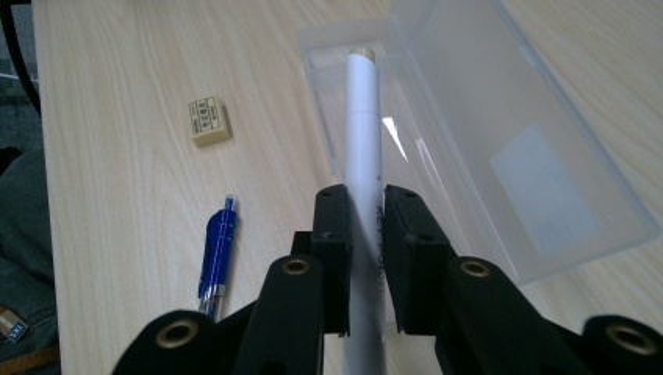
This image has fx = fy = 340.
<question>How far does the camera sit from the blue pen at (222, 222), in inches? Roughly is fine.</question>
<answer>around 8 inches</answer>
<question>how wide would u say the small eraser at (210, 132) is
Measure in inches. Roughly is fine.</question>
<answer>around 1 inch</answer>
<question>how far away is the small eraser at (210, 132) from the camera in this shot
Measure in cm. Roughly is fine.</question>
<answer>around 22 centimeters</answer>
